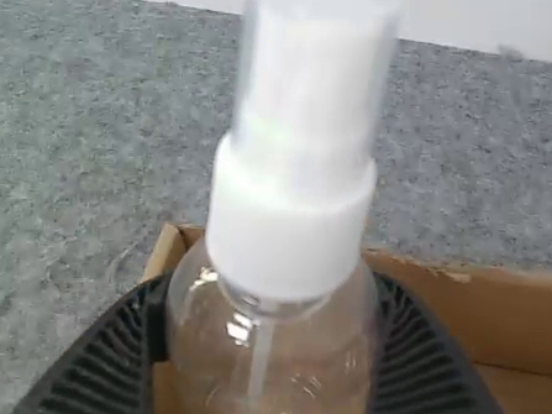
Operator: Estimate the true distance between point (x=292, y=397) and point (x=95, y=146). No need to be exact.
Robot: 20 centimeters
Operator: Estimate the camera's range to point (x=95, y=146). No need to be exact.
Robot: 27 centimeters
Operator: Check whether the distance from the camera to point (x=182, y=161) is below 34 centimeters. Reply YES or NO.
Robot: YES
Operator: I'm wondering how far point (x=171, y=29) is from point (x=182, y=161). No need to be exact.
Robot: 9 centimeters
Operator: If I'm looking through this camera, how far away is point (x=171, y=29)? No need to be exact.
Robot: 31 centimeters
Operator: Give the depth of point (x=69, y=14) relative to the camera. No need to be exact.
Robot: 32 centimeters
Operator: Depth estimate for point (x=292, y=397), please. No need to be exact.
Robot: 10 centimeters
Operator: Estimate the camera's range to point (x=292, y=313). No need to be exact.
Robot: 9 centimeters
